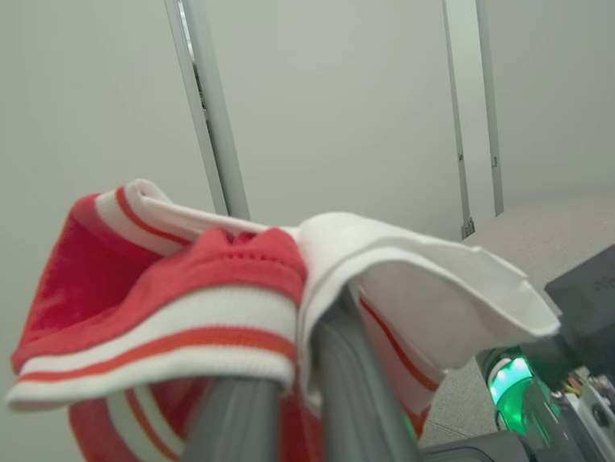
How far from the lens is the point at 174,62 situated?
0.678 metres

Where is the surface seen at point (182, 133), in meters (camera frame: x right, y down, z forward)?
(-0.222, -0.175, 0.699)

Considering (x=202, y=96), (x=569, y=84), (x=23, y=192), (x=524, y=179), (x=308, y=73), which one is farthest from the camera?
(x=524, y=179)

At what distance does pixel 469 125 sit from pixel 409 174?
0.370 m

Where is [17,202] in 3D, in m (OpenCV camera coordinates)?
(-0.393, -0.038, 0.525)

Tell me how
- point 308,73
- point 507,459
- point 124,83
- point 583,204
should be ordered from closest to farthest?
point 507,459, point 124,83, point 308,73, point 583,204

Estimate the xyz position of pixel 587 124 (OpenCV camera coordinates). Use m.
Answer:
(0.846, -0.323, 1.162)

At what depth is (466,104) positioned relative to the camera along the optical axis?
55.30 inches

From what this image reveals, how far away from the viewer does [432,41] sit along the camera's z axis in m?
1.321

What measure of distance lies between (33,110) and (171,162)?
21.4 centimetres

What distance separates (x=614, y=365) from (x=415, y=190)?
123.3cm

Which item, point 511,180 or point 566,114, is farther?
point 511,180

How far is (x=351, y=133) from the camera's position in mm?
1040

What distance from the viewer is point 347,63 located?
3.298 ft

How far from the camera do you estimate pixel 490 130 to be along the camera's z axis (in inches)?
54.04

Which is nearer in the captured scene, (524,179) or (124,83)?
(124,83)

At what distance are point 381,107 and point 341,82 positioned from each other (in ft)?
0.612

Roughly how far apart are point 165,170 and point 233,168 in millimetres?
144

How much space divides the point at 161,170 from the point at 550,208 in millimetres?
985

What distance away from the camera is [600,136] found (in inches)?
45.20

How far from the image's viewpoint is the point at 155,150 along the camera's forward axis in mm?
663

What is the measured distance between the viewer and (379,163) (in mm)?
1137

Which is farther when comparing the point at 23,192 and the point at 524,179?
the point at 524,179
